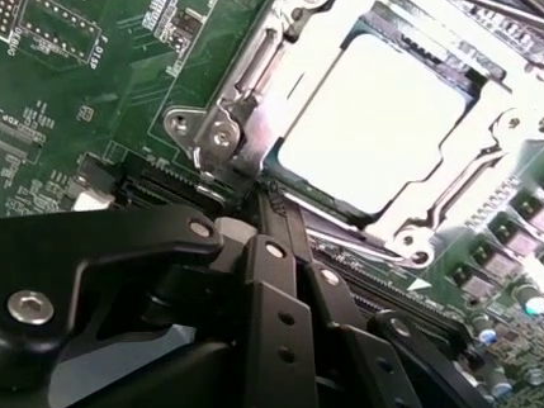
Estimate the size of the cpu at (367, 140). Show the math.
Actual size ≈ 4.4 cm
Edges: (332, 194), (419, 62)
Size in pixels = √((419 - 332)² + (194 - 62)²) = 158 px
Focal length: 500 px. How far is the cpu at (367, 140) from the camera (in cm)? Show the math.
Depth = focal length · actual size / size in pixels = 500 · 4.4 / 158 = 13.9 cm
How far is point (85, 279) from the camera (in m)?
0.09
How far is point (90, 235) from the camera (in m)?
0.10
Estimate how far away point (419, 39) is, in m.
0.14
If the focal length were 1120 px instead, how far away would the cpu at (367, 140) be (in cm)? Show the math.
Depth = focal length · actual size / size in pixels = 1120 · 4.4 / 158 = 31.2 cm
